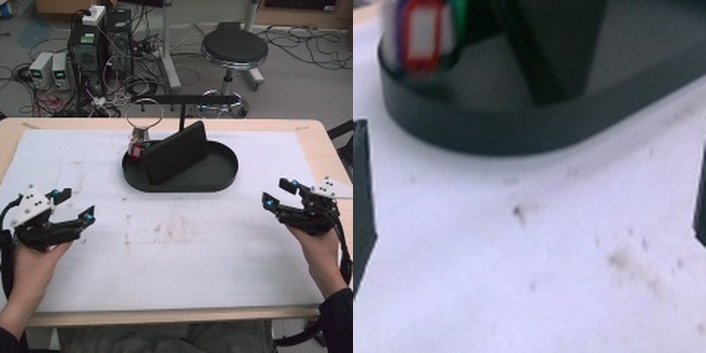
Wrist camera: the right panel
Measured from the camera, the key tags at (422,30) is 296 mm away.
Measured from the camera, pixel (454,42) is 313 mm away.
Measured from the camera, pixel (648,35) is 404 mm away.
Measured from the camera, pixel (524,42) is 278 mm away.
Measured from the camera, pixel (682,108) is 323 mm away.
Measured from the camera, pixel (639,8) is 443 mm away.
